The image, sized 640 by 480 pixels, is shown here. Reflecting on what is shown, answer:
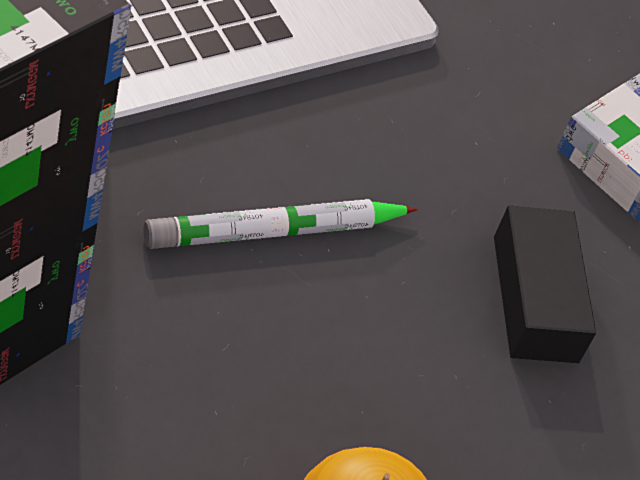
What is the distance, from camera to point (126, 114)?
2.765 ft

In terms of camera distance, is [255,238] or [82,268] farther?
[255,238]

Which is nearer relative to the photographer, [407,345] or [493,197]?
[407,345]

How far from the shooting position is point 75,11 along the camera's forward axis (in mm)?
598

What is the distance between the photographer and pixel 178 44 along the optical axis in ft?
2.875

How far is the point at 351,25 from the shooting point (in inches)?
35.93

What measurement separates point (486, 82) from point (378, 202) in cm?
11.5

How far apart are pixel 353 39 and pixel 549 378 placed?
220mm

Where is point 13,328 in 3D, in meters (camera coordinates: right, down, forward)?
(-0.130, 0.038, 0.715)

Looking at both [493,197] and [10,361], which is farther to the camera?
[493,197]

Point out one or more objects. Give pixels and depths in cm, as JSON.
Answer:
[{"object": "marker", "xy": [268, 223], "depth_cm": 81.5}]

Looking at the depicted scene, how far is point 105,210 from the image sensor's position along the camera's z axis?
816 millimetres

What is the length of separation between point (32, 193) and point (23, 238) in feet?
0.088

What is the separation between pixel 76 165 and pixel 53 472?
0.146 metres

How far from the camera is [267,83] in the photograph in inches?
34.65

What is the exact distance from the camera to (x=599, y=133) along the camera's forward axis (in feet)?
2.881

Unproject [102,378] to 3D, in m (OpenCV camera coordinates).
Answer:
(-0.098, 0.062, 0.757)

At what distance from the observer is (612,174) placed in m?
0.879
